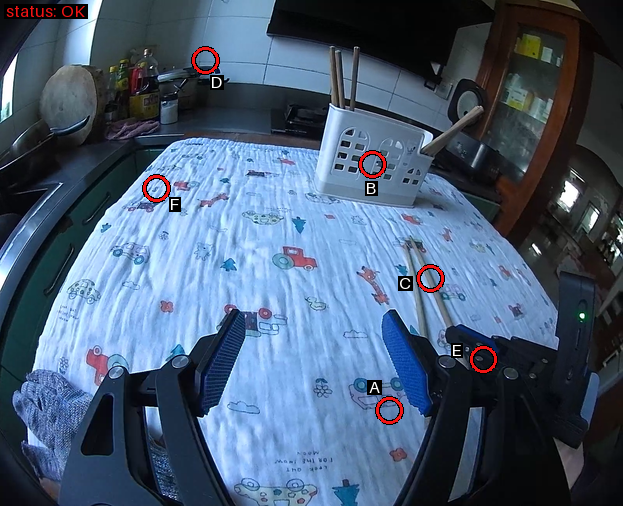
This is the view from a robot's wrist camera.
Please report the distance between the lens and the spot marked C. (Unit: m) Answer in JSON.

{"value_m": 0.271}

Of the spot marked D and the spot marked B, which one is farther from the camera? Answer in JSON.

{"value": "spot marked D"}

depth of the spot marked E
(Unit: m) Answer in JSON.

{"value_m": 0.142}

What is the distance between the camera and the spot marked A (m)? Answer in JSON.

{"value_m": 0.149}

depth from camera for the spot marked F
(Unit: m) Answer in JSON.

{"value_m": 0.303}

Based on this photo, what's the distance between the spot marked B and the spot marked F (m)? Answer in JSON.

{"value_m": 0.339}

